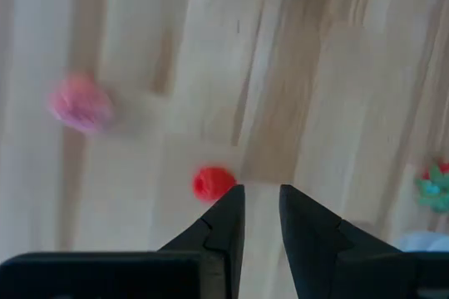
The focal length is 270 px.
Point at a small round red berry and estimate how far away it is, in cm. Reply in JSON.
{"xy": [214, 183], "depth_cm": 16.7}
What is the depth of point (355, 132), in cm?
19.2
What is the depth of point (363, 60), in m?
0.187
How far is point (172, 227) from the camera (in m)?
0.173
